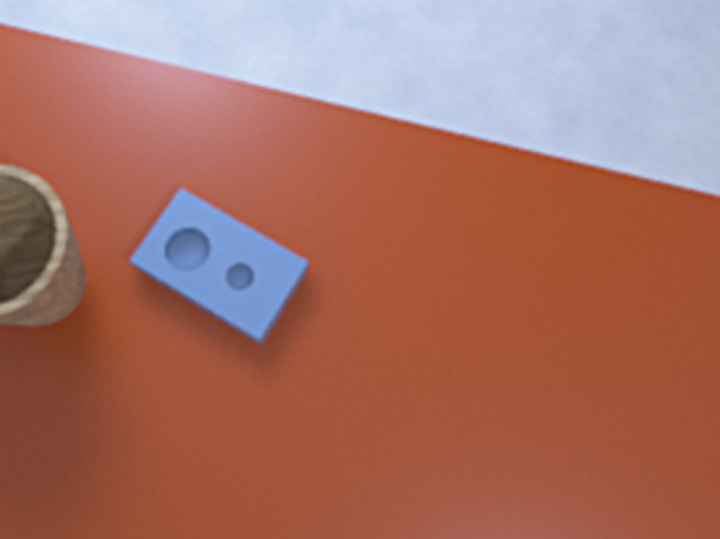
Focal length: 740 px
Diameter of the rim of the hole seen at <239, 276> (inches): 0.6
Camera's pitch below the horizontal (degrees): 74
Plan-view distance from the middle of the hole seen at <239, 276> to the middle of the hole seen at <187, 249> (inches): 1.2
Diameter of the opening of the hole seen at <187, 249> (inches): 0.9
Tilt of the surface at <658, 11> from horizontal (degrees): 0
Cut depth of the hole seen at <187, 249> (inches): 0.3
